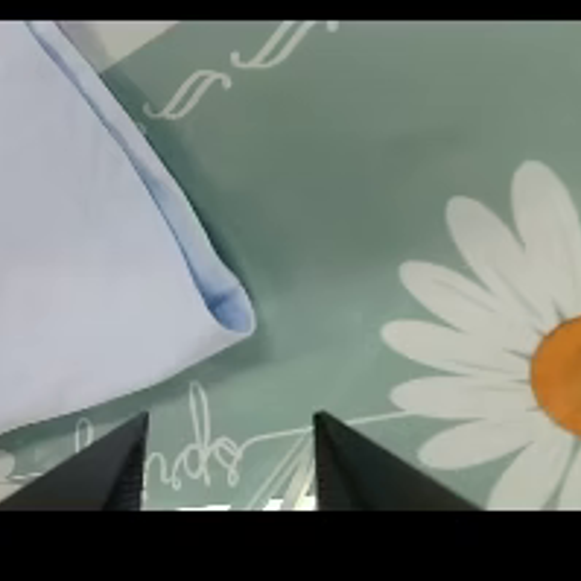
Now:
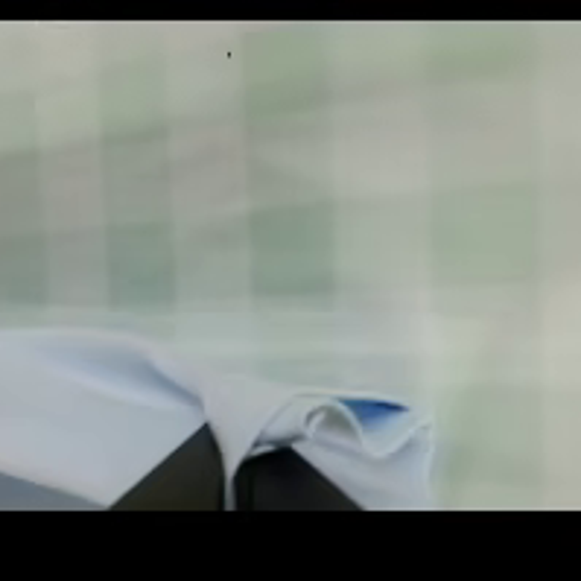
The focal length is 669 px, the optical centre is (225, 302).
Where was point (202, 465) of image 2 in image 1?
on the gripper
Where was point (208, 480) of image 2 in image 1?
on the gripper
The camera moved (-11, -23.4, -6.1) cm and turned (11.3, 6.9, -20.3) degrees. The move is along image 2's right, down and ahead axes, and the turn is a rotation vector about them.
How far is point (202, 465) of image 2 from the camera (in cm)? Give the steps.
Same point in image 1: it moves with the camera, so can't triangulate
Estimated depth ≈ 15.3 cm
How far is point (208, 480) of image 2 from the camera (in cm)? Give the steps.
Same point in image 1: it moves with the camera, so can't triangulate
Estimated depth ≈ 14.6 cm
